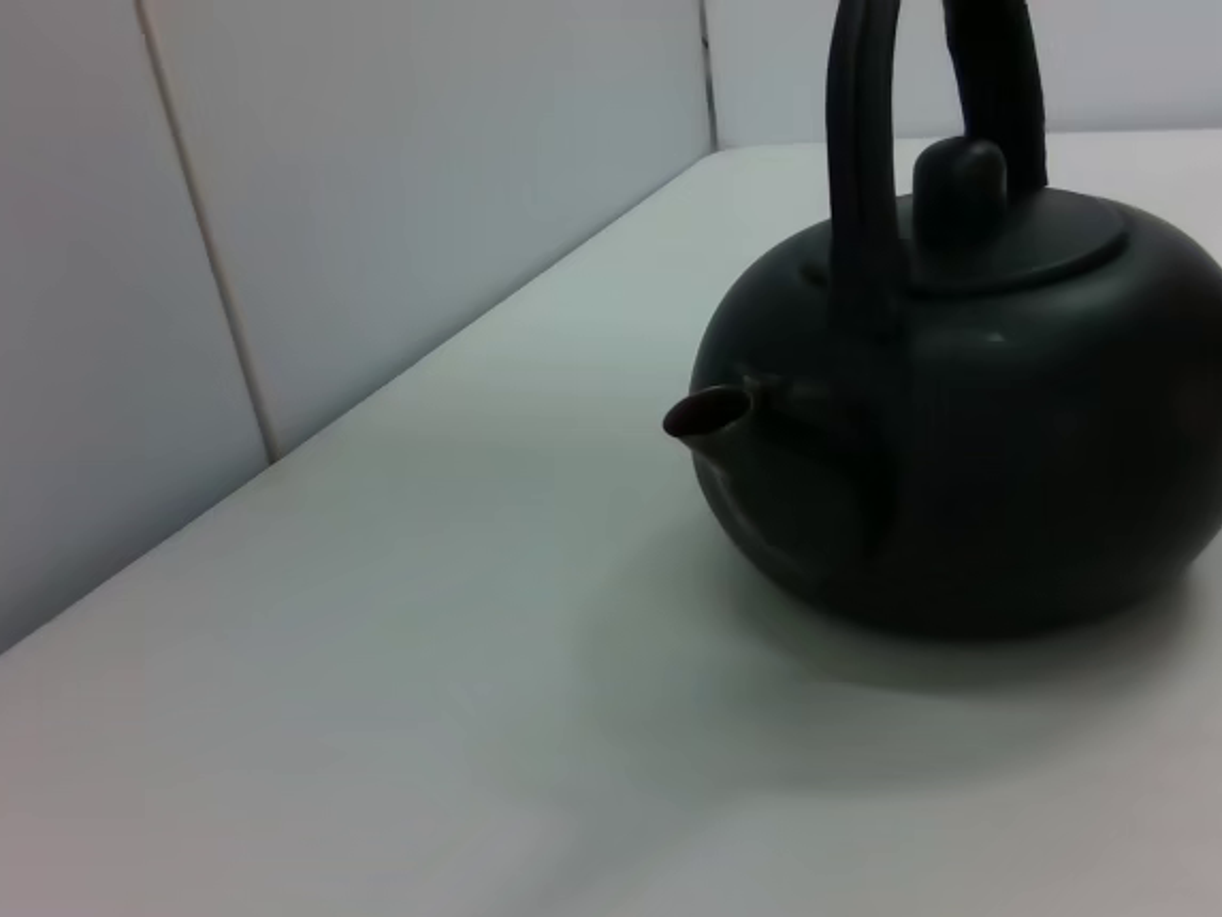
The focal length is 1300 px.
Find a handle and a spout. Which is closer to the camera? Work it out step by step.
Handle: pixel (992, 47), depth ≈ 31.0 cm
Spout: pixel (709, 421), depth ≈ 26.5 cm
Comparison: 26.5 < 31.0
Closer: spout
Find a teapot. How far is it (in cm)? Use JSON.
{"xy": [954, 421], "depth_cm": 27.2}
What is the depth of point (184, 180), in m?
0.430
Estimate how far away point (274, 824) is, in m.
0.297
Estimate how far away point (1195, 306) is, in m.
0.282
